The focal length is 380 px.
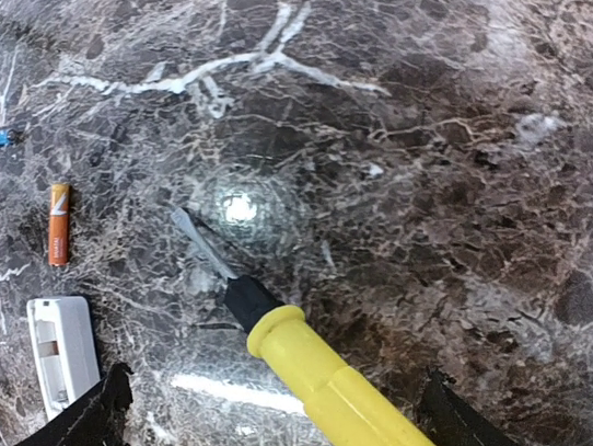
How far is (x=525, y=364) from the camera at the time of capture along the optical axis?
98 mm

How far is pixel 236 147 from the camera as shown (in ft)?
0.450

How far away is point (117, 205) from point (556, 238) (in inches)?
6.90

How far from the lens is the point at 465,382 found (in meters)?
0.105

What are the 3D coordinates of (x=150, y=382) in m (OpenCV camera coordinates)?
(-0.065, 0.073, 0.151)

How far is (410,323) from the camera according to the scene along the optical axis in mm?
113

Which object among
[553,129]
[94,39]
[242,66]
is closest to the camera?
[553,129]

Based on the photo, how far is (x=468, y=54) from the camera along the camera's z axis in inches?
4.21

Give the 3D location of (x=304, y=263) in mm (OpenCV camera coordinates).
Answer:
(3, 14, 126)

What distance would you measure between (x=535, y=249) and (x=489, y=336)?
30 millimetres

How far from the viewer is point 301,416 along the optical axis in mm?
125

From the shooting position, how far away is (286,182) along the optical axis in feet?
0.425

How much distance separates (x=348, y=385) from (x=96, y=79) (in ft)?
0.615

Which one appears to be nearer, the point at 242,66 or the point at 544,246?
the point at 544,246

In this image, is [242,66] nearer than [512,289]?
No

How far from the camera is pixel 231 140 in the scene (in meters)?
0.138

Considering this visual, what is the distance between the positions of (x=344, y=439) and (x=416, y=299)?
51 millimetres

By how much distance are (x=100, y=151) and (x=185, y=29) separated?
2.89 inches

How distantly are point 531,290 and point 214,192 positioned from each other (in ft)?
0.381

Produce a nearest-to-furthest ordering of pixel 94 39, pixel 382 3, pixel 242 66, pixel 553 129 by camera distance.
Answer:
pixel 553 129
pixel 382 3
pixel 242 66
pixel 94 39

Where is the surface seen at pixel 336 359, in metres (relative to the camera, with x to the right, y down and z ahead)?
(0.010, 0.035, 0.090)

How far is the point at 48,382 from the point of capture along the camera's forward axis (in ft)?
0.508

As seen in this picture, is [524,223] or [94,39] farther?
[94,39]
